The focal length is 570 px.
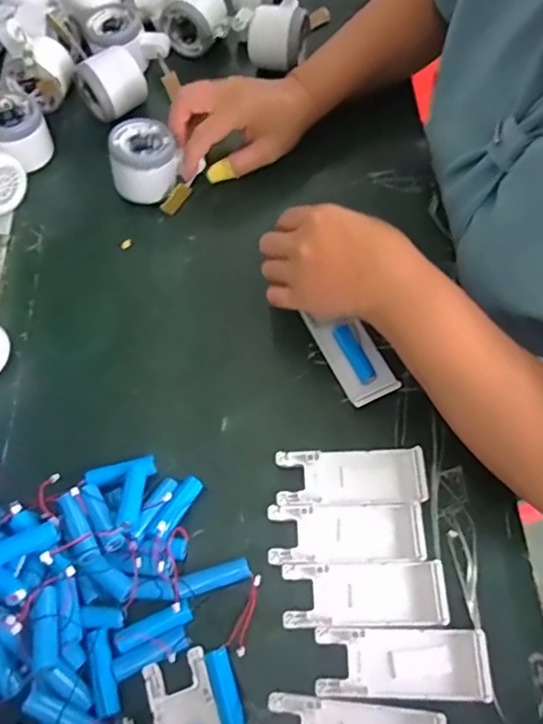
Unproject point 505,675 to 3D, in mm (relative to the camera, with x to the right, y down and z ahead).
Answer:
(146, 196, 357)

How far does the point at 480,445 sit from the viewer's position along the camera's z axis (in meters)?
0.37

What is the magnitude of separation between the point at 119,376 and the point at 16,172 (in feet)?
0.76

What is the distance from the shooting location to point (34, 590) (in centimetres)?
36.0

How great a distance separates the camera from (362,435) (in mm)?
427

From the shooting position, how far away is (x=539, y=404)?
0.34 metres

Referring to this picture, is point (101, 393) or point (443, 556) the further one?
point (101, 393)

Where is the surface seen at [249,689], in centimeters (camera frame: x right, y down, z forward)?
(-1.4, 20.7, 36.1)

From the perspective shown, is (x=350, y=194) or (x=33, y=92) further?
(x=33, y=92)

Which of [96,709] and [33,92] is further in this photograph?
[33,92]

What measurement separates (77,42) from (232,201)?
27.7cm

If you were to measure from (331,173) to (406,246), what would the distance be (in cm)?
22.2

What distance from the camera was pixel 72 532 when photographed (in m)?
0.38

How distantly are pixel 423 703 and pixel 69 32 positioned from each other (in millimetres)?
705

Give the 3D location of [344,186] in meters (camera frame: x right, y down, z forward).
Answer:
(0.070, -0.169, 0.551)

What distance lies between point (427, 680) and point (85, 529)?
0.780ft

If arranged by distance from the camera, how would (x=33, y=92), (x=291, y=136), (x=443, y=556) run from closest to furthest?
(x=443, y=556) < (x=291, y=136) < (x=33, y=92)

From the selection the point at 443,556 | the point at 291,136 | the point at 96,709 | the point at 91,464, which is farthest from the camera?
the point at 291,136

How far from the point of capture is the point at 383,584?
1.246 feet

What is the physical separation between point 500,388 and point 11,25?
562 millimetres

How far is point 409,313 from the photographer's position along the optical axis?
1.211ft

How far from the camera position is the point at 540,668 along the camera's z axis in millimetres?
358

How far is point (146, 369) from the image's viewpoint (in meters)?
0.47
